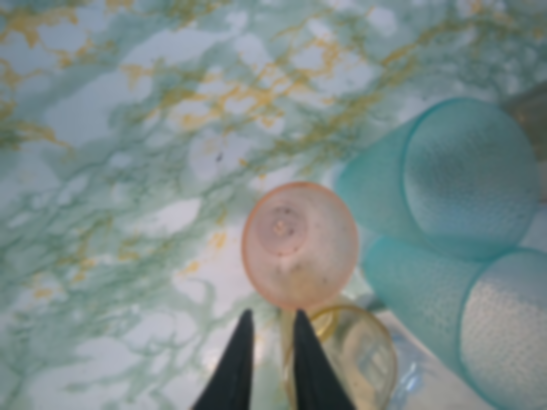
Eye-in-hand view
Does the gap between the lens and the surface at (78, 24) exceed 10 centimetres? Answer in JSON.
{"estimate": true}
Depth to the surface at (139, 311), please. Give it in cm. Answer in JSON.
{"estimate_cm": 20.7}
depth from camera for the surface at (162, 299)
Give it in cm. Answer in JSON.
{"estimate_cm": 21.0}
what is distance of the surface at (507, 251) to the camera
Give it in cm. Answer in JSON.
{"estimate_cm": 11.8}
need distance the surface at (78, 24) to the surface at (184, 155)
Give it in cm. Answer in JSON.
{"estimate_cm": 14.0}
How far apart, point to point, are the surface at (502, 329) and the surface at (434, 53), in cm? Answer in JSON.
{"estimate_cm": 24.5}
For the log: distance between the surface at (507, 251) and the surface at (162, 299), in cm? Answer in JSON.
{"estimate_cm": 24.2}
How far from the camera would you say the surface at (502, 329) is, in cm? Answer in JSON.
{"estimate_cm": 15.8}
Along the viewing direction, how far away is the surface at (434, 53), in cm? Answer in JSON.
{"estimate_cm": 23.8}
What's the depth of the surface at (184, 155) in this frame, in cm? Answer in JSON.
{"estimate_cm": 20.8}
